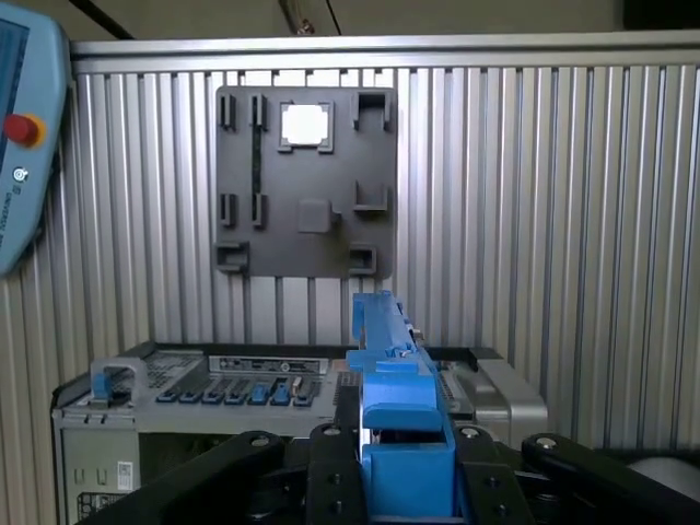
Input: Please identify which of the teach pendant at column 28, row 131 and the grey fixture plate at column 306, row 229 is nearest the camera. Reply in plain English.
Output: Between the grey fixture plate at column 306, row 229 and the teach pendant at column 28, row 131, the nearer to the camera turns out to be the grey fixture plate.
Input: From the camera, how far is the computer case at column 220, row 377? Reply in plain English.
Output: In camera coordinates, the computer case at column 220, row 377 has a depth of 46.4 cm.
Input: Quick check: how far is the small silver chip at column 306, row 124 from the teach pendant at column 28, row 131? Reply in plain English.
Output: Measured in 3D, the distance from the small silver chip at column 306, row 124 to the teach pendant at column 28, row 131 is 29.4 cm.
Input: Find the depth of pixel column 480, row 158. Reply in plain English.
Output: The distance from the camera to pixel column 480, row 158 is 49.8 cm.
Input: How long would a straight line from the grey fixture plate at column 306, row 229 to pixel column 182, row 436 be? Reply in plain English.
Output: The grey fixture plate at column 306, row 229 and pixel column 182, row 436 are 26.4 cm apart.
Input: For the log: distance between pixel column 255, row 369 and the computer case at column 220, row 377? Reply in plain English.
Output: Between pixel column 255, row 369 and the computer case at column 220, row 377, the distance is 4.8 cm.
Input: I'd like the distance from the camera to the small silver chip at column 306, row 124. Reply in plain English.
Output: Along the camera's viewing axis, the small silver chip at column 306, row 124 is 48.1 cm out.
